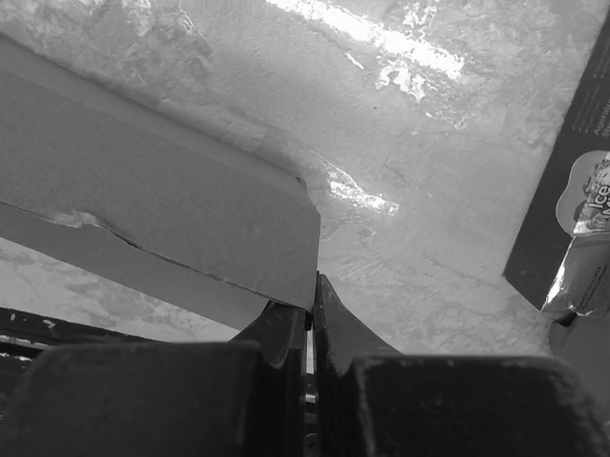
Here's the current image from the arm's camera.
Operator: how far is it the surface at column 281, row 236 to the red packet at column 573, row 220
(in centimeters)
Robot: 18.3
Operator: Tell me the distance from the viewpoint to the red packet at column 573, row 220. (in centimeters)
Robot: 21.5
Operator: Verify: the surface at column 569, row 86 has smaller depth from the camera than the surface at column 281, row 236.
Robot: no
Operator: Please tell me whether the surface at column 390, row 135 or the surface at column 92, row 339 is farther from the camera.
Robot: surface at column 92, row 339
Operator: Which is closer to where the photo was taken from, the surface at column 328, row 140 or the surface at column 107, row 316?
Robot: surface at column 328, row 140
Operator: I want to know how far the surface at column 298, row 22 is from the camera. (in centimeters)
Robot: 19.6
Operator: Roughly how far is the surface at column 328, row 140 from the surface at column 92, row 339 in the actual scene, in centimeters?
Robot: 22.8
